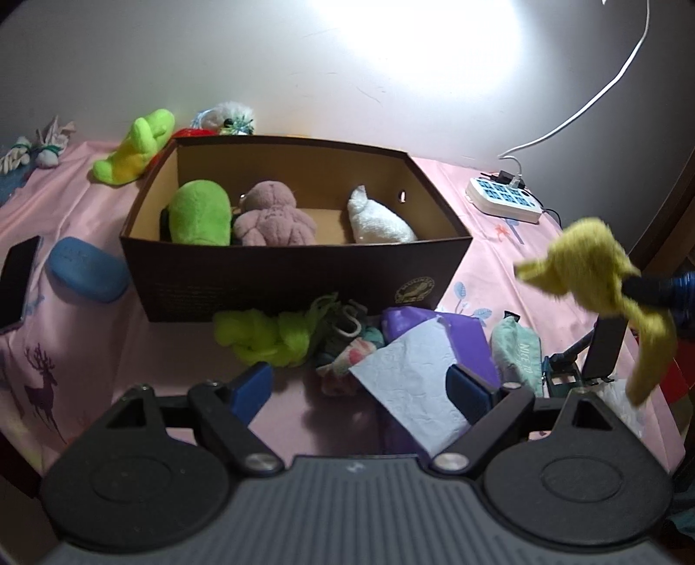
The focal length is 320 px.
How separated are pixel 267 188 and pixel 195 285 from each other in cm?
17.4

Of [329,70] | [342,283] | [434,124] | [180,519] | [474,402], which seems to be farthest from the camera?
[434,124]

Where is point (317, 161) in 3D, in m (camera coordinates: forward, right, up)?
(0.405, -0.054, 0.168)

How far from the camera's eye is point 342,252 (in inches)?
9.79

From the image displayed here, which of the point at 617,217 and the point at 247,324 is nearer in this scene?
the point at 247,324

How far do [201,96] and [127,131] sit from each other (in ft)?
0.602

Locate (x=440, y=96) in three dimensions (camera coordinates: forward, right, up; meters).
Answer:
(0.587, 0.176, 0.410)

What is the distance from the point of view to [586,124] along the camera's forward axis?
0.661 meters

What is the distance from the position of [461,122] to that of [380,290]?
21.62 inches

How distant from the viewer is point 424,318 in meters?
0.272

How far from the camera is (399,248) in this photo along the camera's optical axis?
26.4cm

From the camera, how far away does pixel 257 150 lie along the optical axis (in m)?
0.370

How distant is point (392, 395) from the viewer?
0.209m

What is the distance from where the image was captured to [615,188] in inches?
33.61

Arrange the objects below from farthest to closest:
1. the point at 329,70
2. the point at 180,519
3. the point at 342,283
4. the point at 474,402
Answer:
the point at 329,70 → the point at 342,283 → the point at 474,402 → the point at 180,519

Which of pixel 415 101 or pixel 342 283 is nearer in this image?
pixel 342 283

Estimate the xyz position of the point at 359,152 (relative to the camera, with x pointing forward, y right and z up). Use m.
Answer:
(0.409, 0.002, 0.183)

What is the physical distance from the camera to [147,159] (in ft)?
1.356

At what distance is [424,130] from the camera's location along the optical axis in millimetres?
645

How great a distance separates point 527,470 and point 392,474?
0.028 meters

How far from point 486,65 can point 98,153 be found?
32.85 inches

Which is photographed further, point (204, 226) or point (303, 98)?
point (303, 98)

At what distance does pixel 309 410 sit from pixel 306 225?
0.699ft
